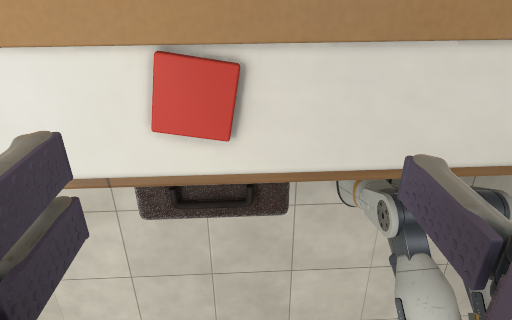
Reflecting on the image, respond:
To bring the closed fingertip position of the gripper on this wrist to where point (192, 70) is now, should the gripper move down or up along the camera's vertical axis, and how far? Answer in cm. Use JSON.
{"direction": "up", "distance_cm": 6.5}

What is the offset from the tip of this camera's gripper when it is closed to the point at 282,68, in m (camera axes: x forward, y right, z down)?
(0.104, 0.023, -0.069)

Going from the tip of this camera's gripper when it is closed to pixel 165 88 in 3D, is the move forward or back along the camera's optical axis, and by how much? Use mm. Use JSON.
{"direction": "forward", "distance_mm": 99}

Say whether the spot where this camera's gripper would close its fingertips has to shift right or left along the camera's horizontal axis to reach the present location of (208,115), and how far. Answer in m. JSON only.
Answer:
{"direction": "left", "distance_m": 0.027}

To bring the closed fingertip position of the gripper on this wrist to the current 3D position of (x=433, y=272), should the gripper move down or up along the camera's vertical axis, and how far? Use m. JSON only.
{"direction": "down", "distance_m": 0.205}

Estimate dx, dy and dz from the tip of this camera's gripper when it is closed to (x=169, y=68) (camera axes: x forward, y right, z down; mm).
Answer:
(93, -50, -66)

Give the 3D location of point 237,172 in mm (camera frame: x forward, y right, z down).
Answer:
(273, -14, 10)

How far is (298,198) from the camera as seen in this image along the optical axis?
1189 millimetres

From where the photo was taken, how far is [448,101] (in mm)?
253

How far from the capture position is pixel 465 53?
238 mm

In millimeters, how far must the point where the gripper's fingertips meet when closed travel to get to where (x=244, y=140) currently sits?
129

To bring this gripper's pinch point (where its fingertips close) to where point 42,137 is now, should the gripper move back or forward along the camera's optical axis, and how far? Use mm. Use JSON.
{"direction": "back", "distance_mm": 20}

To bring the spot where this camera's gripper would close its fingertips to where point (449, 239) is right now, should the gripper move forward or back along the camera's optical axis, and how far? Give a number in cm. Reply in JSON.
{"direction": "back", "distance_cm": 2.7}

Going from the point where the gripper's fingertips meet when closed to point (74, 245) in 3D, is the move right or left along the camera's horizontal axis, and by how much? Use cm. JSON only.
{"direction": "left", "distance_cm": 6.0}

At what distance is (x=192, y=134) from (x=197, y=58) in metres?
0.05

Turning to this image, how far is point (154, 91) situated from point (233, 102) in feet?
0.17

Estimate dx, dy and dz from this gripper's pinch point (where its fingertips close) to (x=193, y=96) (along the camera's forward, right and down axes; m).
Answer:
(0.102, -0.036, -0.050)

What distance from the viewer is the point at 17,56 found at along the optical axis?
225 millimetres

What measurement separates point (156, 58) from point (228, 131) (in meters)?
0.07

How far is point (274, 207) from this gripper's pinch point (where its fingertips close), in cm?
76.2
